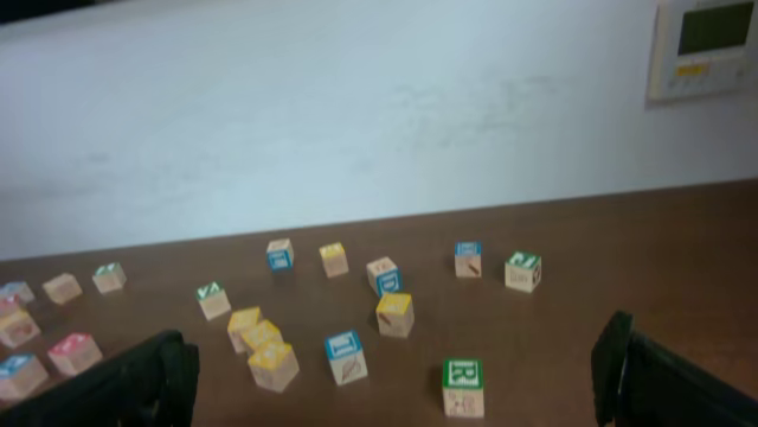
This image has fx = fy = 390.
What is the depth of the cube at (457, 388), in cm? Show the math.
Actual span ≈ 2.9 cm
Endpoints: (443, 388), (482, 388)
Span in pixels = 482 − 443 = 39 px
Distance = focal length × actual span ÷ span in pixels = 390 × 2.9 ÷ 39 = 29.0 cm
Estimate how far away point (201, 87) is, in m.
0.589
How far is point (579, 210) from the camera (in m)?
0.578
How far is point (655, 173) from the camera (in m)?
0.595
